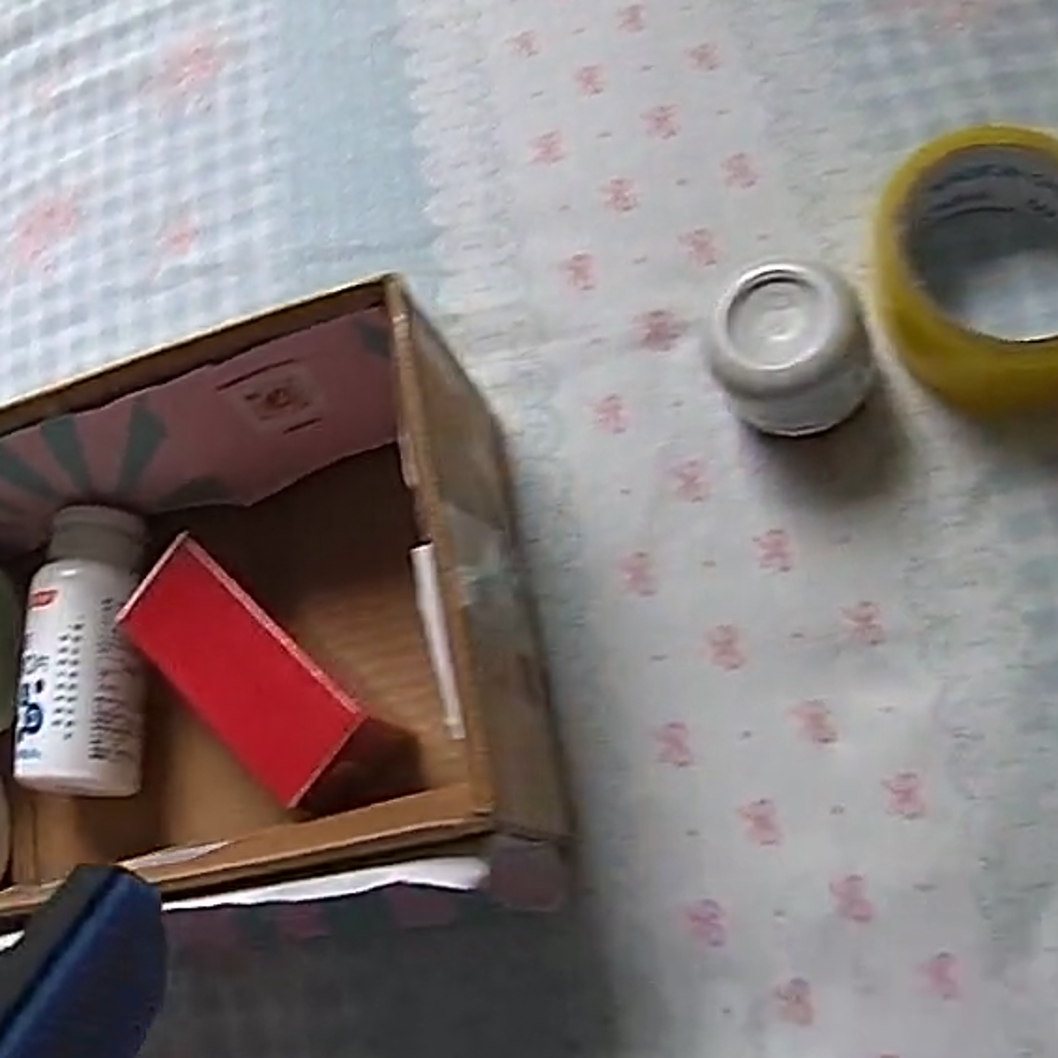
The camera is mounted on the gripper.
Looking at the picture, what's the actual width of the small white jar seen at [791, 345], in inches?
Around 2.0 in
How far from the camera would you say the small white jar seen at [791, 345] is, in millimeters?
Around 366 mm
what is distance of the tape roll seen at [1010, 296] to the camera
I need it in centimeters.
Around 40.3 cm
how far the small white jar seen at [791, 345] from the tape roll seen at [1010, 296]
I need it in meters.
Around 0.099 m
